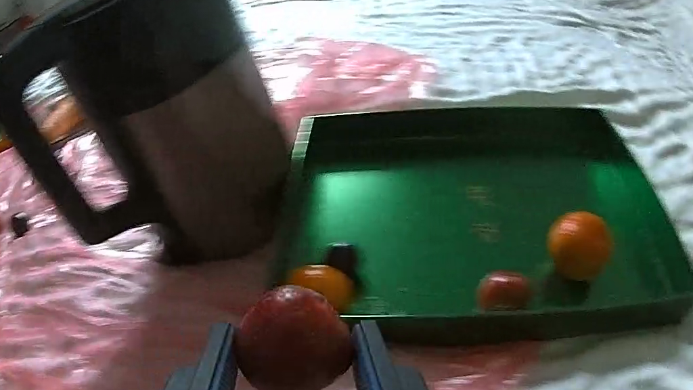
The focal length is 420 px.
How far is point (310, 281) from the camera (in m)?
0.25
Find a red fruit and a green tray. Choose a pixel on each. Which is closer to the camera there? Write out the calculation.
Red fruit: pixel (292, 343), depth ≈ 10.3 cm
Green tray: pixel (446, 196), depth ≈ 32.0 cm
Comparison: 10.3 < 32.0
Closer to the camera: red fruit
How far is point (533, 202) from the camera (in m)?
0.29
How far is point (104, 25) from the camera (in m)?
0.19
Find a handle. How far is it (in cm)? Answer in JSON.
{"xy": [40, 47], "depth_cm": 18.4}
